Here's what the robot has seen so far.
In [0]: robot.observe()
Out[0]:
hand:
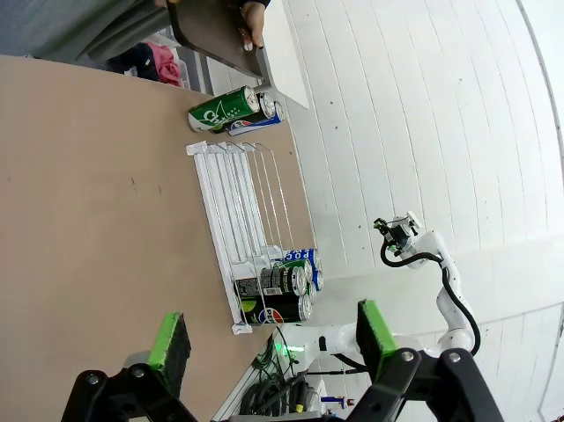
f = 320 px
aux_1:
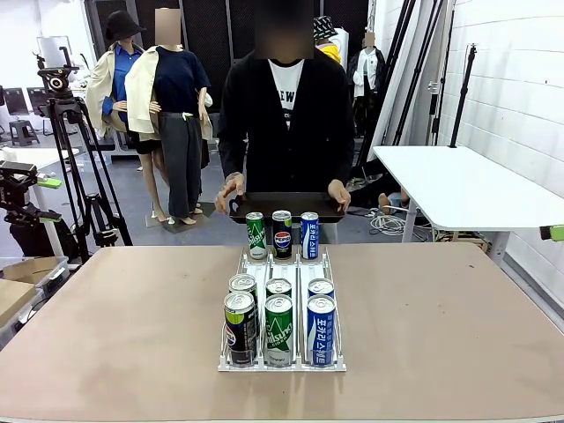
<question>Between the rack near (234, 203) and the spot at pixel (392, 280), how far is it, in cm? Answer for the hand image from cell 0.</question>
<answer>173 centimetres</answer>
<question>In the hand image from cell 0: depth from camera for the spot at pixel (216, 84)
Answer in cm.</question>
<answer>227 centimetres</answer>
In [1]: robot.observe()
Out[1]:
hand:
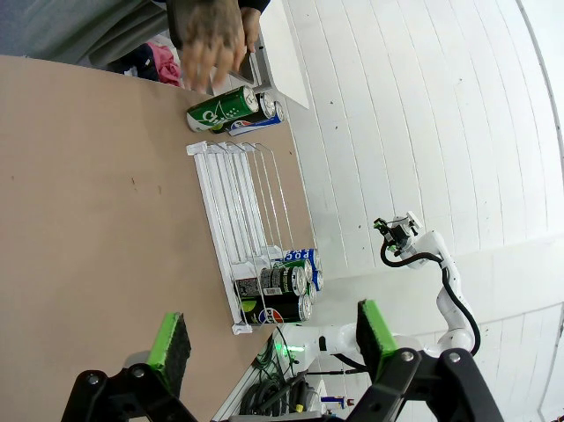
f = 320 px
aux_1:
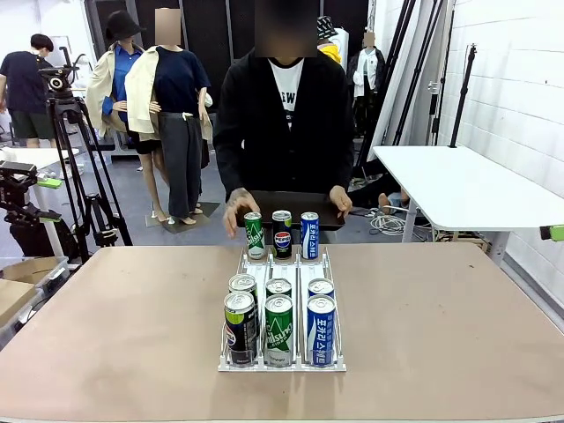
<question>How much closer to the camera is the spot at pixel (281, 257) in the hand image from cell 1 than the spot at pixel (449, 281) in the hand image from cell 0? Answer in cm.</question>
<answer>26 centimetres</answer>
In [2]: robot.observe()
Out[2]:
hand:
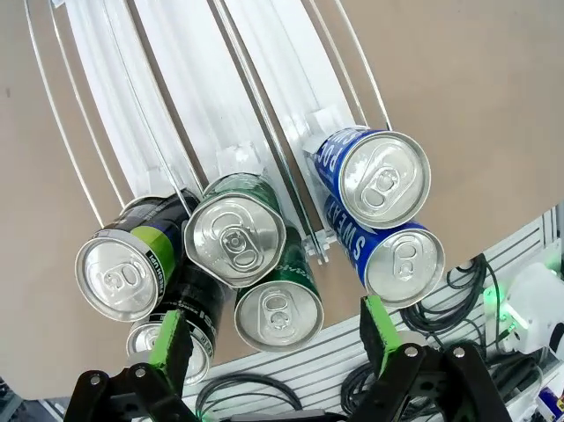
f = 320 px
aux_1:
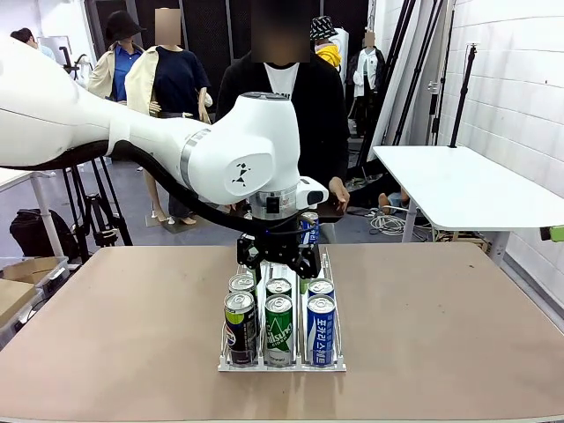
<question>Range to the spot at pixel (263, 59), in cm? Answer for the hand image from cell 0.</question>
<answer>113 centimetres</answer>
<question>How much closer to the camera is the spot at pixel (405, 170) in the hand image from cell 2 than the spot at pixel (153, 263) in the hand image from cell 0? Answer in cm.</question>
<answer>28 centimetres</answer>
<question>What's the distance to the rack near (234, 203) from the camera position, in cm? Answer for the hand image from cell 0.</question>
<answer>68 centimetres</answer>
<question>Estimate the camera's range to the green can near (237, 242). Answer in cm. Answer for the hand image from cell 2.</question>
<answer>16 centimetres</answer>
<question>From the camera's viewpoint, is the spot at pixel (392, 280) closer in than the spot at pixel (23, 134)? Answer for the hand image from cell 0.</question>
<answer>Nope</answer>
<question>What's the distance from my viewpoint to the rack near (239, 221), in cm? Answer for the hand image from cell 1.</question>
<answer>69 centimetres</answer>
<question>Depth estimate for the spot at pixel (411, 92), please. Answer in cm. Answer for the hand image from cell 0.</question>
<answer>192 centimetres</answer>
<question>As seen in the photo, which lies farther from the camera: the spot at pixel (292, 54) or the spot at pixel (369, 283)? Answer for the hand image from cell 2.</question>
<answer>The spot at pixel (292, 54)</answer>
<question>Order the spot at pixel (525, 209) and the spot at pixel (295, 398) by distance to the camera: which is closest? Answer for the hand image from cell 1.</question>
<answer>The spot at pixel (295, 398)</answer>
